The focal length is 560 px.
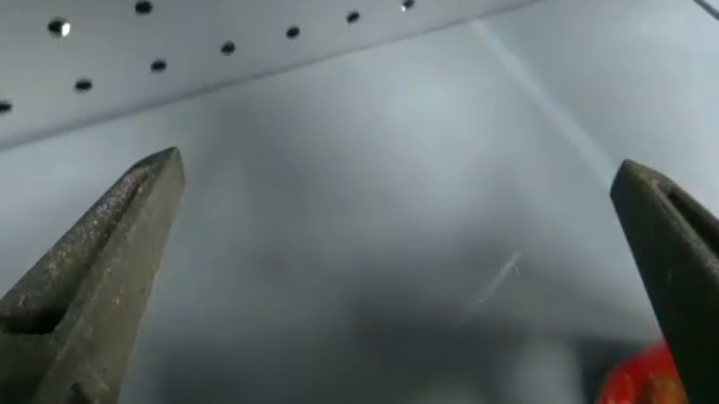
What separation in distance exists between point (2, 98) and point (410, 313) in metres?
0.141

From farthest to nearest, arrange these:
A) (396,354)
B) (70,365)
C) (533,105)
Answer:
(533,105)
(396,354)
(70,365)

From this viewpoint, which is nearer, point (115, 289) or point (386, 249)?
point (115, 289)

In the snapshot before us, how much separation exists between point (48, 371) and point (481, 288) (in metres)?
0.119

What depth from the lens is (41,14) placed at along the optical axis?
0.519ft

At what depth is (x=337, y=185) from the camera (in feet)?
0.573

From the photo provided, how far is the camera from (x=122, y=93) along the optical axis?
7.26 inches

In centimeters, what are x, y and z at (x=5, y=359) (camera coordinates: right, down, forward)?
(-4.6, 2.1, 7.1)

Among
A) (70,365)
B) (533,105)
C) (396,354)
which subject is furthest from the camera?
(533,105)

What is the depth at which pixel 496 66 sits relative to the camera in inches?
8.40

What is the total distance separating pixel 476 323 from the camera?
0.156 metres

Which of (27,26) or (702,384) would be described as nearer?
(702,384)

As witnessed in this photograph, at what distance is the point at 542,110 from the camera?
0.669 feet

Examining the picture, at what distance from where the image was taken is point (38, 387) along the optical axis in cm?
6.8

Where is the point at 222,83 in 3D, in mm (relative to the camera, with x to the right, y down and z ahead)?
(-49, -42, 196)

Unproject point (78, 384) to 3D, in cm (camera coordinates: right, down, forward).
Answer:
(-4.1, 2.6, 7.8)

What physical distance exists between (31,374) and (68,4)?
12.8 cm

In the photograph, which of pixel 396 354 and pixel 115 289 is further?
pixel 396 354

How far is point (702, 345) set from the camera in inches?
3.49

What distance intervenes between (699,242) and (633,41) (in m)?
0.167

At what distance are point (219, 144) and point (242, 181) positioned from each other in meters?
0.017

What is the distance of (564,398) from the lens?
0.148m

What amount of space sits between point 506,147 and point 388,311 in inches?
2.95
